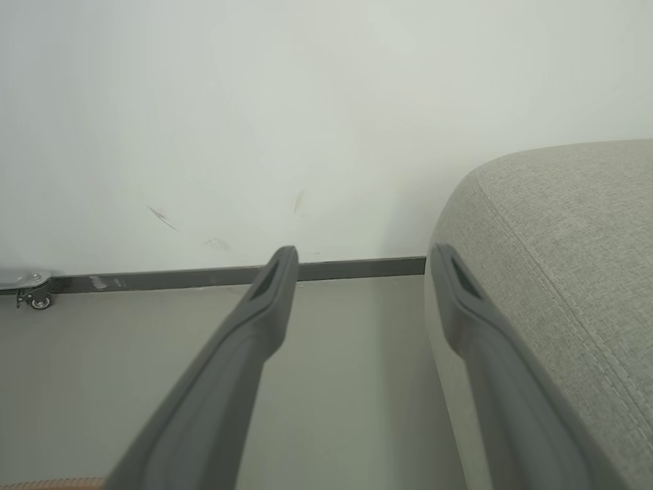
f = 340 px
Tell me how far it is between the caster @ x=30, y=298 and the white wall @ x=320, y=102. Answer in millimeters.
About 735 millimeters.
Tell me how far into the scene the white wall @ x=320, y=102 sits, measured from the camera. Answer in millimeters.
About 535 millimeters.
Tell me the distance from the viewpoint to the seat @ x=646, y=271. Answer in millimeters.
About 181 millimeters.
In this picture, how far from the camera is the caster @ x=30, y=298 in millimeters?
About 740 millimeters.
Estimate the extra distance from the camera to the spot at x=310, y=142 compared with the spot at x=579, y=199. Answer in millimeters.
About 326 millimeters.
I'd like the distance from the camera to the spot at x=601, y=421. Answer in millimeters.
About 154 millimeters.
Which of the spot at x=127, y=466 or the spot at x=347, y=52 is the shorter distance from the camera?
The spot at x=127, y=466.
